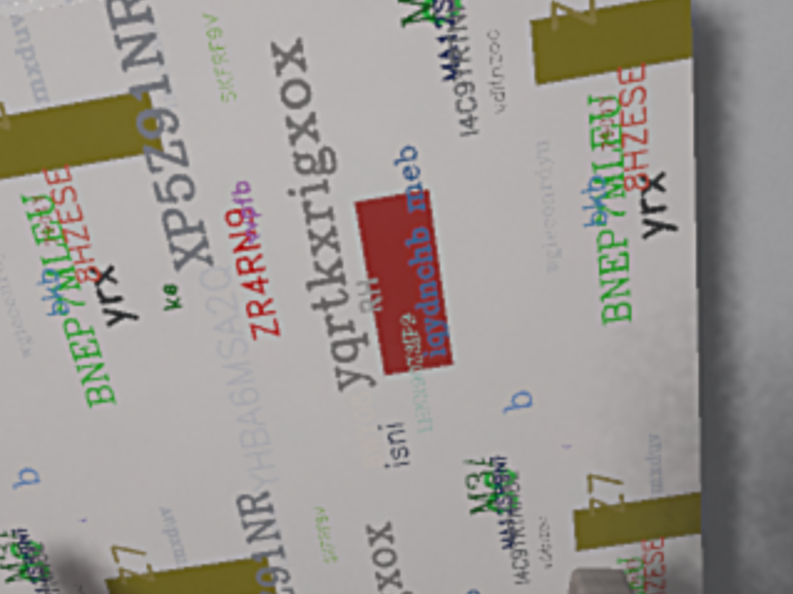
The gripper, to aim squarely at the book, must move in the image up.
The distance between the camera and the book comes out to 13 cm.
